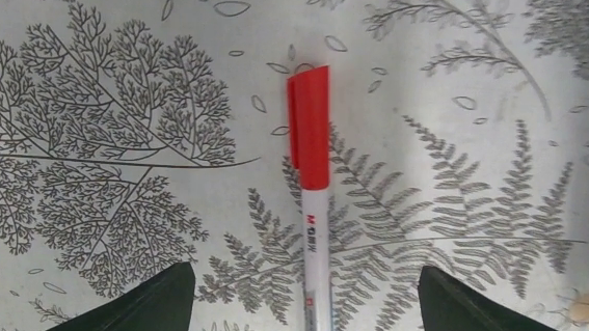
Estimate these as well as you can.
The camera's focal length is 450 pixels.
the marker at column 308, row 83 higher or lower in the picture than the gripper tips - higher
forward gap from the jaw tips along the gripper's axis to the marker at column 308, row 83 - 4.6 centimeters
